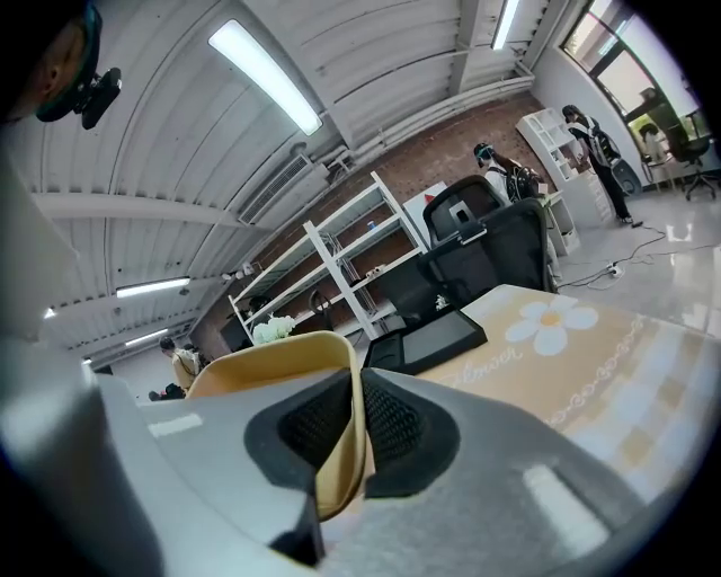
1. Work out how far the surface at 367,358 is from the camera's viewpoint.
1.6 feet
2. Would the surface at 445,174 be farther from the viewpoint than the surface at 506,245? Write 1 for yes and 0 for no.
1
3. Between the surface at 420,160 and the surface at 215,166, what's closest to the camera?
the surface at 215,166
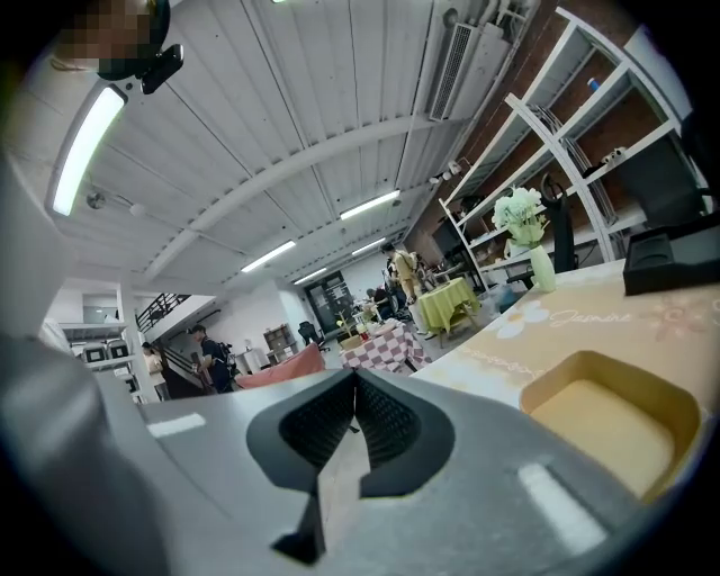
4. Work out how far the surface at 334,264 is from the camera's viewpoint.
15.0 feet
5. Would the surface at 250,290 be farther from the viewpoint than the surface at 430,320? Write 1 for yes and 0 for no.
1
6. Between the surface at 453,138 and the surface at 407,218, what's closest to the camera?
the surface at 453,138
